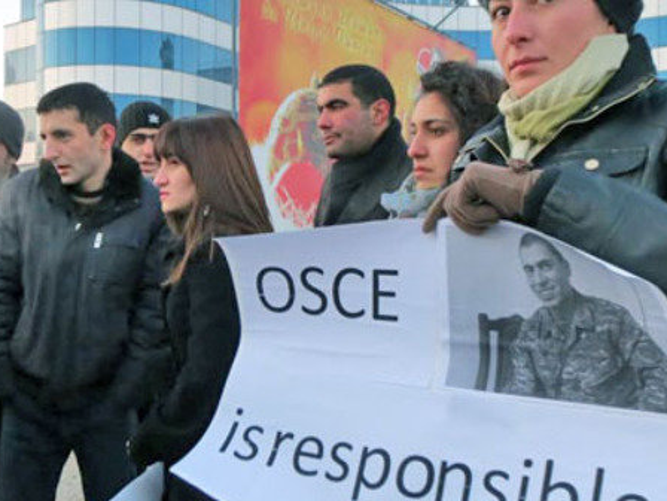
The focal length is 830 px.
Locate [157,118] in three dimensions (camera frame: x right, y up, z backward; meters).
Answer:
(-1.09, 0.82, -5.09)

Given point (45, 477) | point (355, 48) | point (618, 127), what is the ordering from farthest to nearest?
point (355, 48) → point (45, 477) → point (618, 127)

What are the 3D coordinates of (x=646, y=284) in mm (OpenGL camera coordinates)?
(408, -44, -1107)

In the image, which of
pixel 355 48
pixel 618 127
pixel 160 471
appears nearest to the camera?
pixel 618 127

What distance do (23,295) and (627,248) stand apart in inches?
101

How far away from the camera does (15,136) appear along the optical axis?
12.8 ft

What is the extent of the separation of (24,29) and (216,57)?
33.9 feet

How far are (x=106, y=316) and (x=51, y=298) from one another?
212 millimetres

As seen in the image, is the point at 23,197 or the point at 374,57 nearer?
the point at 23,197

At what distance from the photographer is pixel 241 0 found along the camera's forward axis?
17.8ft

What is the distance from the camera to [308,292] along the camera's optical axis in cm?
148

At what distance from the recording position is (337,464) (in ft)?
4.47

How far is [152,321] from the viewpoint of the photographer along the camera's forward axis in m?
3.03

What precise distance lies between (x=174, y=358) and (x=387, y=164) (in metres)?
1.90

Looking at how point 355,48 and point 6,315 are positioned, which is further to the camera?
point 355,48

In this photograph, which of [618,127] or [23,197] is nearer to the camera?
[618,127]

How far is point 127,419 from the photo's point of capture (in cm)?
309

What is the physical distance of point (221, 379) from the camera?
213 centimetres

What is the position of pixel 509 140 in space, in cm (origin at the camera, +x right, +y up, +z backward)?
(32, 20, -153)

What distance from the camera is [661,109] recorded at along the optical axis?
53.2 inches

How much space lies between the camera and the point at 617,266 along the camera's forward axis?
117cm

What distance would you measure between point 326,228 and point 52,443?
206cm

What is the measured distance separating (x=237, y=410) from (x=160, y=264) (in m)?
1.70
